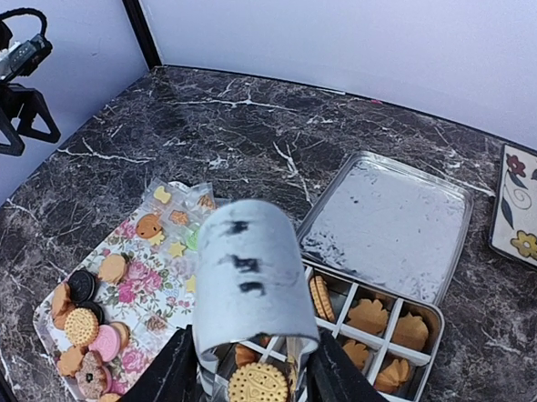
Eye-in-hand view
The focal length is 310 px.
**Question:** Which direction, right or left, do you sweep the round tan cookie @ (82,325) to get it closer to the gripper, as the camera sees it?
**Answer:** Right.

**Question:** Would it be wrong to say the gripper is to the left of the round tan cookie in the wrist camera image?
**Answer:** Yes.

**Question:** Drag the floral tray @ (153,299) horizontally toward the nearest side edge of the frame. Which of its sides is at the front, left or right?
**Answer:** Left.

